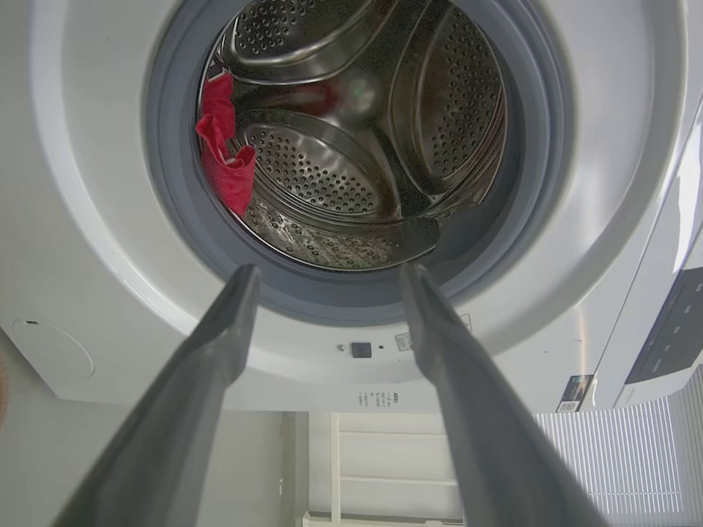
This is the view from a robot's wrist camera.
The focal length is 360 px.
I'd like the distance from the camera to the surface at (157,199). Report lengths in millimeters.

322mm

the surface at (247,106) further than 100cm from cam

no

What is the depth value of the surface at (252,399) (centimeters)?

44.9cm

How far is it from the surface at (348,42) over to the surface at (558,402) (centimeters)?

58.0cm

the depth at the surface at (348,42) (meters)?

0.559m

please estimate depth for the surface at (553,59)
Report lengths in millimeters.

245mm

